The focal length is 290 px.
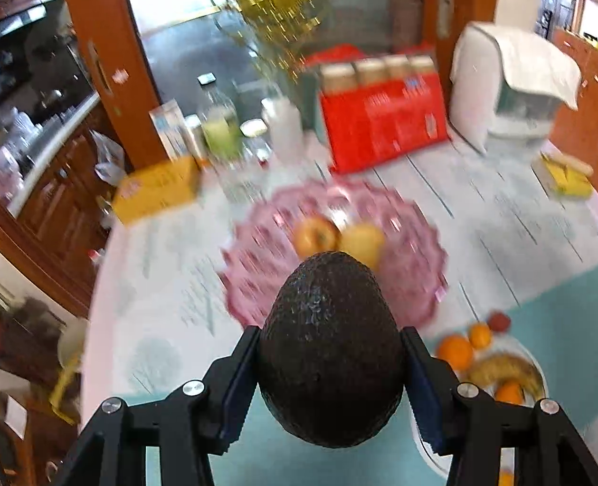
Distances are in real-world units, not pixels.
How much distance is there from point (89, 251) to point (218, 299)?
131.2 centimetres

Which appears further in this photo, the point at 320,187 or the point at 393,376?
the point at 320,187

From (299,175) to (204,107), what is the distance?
9.14 inches

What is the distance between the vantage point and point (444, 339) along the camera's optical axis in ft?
1.002

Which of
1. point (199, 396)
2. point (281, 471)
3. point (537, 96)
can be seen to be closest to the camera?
point (199, 396)

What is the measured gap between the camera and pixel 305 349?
0.085 metres

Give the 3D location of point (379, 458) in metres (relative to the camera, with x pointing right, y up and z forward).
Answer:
(0.084, -0.239, 0.252)

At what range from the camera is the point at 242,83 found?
1.877 ft

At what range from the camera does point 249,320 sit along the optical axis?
314 millimetres

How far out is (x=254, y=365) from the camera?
99mm

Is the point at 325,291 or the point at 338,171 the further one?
the point at 338,171

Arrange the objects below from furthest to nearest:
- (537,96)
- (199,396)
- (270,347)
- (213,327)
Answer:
(537,96) > (213,327) > (270,347) > (199,396)

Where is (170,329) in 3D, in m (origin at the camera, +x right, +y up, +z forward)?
(-0.189, -0.122, 0.385)

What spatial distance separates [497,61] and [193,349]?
692 millimetres

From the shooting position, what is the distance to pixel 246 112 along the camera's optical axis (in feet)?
1.930

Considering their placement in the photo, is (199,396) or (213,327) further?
(213,327)

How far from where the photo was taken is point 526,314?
32.1cm

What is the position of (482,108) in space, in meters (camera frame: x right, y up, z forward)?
(0.366, 0.284, 0.464)

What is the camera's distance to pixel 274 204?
0.425 meters

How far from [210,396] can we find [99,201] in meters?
1.746

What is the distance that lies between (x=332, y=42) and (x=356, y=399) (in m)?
0.656

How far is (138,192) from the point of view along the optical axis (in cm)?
52.1

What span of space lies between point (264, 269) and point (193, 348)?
14.9 centimetres
